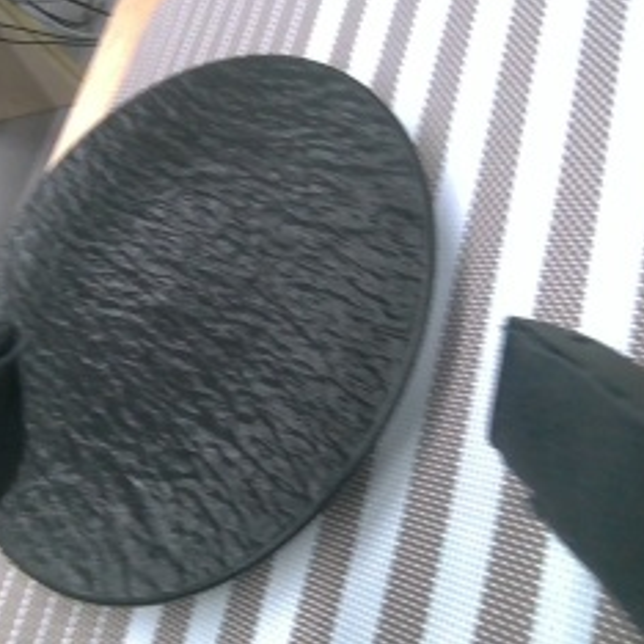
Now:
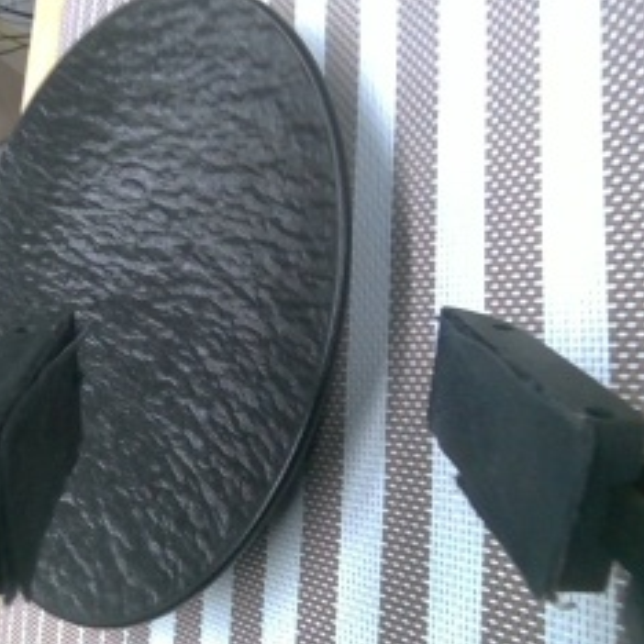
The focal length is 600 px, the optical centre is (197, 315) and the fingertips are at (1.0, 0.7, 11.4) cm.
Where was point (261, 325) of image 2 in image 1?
[319, 363]
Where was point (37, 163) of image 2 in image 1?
[104, 166]
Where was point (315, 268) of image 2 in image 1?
[389, 326]
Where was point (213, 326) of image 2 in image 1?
[266, 354]
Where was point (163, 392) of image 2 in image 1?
[201, 402]
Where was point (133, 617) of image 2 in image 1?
[144, 599]
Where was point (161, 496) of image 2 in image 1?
[183, 495]
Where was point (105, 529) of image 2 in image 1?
[114, 516]
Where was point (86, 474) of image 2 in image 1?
[98, 461]
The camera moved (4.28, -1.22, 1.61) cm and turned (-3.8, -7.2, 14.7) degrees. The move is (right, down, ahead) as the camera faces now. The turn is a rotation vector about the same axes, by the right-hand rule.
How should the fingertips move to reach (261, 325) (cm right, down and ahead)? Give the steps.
Same point in image 1: (319, 363)
Lens distortion: small
With the camera's turn undone = (319, 363) rotated by (3.8, 7.2, -14.7) degrees = (402, 281)
Disparity in x = 402 − 261 = 141 px
Pixels from centre = 402 − 197 = 205 px
Depth = (focal length × move right − pixels from centre × move ahead) ÷ disparity = (600 × 4.28 − 205 × 1.61) ÷ 141 = (2568 − 330.05) ÷ 141 = 2237.95 ÷ 141 = 15.9 cm
Right of the camera = (x − centre x) × depth ÷ focal length = (261 − 197) × 15.9 ÷ 600 = 1.7 cm
Down from the camera = (y − centre y) × depth ÷ focal length = (325 − 315) × 15.9 ÷ 600 = 0.3 cm
Offset = (right, down, depth) − fingertips = (1.7, 0.3, 15.9) − (1.0, 0.7, 11.4) = (0.7, -0.4, 4.5) cm
Is that point where the fingertips would close? no
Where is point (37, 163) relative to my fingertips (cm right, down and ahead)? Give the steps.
Same point in image 1: (104, 166)
Lens distortion: small
With the camera's turn undone = (104, 166) rotated by (3.8, 7.2, -14.7) degrees = (139, 145)
Disparity in x = 139 − 37 = 102 px
Pixels from centre = 139 − 197 = -58 px
Depth = (focal length × move right − pixels from centre × move ahead) ÷ disparity = (600 × 4.28 − (-58) × 1.61) ÷ 102 = (2568 − (-93.38)) ÷ 102 = 2661.38 ÷ 102 = 26.1 cm
Right of the camera = (x − centre x) × depth ÷ focal length = (37 − 197) × 26.1 ÷ 600 = -7.0 cm
Down from the camera = (y − centre y) × depth ÷ focal length = (163 − 315) × 26.1 ÷ 600 = -6.6 cm
Offset = (right, down, depth) − fingertips = (-7.0, -6.6, 26.1) − (1.0, 0.7, 11.4) = (-8.0, -7.3, 14.7) cm
Is that point where the fingertips would close? no
